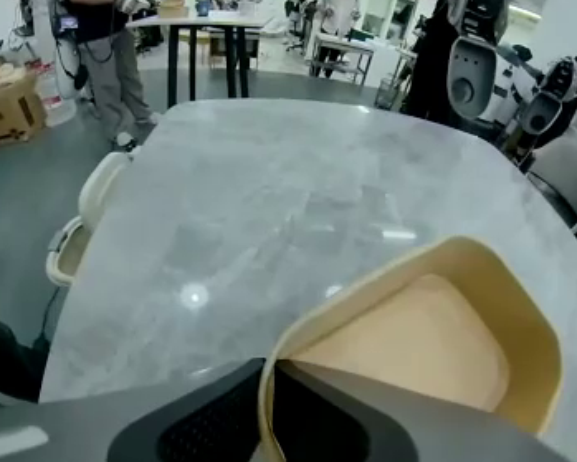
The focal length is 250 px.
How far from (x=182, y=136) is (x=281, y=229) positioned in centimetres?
17.3

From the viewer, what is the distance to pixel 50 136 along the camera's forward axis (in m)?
1.421

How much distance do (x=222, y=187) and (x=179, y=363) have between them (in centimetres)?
15.0

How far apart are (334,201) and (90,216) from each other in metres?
0.383

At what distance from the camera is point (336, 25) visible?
96.80 inches

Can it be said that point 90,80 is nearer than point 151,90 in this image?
Yes

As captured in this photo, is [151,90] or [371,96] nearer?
[151,90]

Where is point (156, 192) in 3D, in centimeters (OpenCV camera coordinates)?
(-11.8, -3.5, 20.5)

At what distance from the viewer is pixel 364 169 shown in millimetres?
276

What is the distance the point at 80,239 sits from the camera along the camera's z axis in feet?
1.788

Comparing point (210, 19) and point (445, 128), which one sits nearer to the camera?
point (445, 128)

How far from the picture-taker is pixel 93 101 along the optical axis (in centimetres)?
160.9

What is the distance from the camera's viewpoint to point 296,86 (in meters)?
2.462

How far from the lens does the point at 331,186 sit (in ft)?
0.809

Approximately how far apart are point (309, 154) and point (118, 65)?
1599 mm

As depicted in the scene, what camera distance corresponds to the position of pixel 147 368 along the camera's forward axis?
4.71 inches

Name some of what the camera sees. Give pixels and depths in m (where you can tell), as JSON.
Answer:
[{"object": "table", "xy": [245, 202], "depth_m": 0.213}, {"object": "container", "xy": [429, 335]}]

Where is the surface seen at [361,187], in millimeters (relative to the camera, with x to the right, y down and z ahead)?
(75, -45, 253)
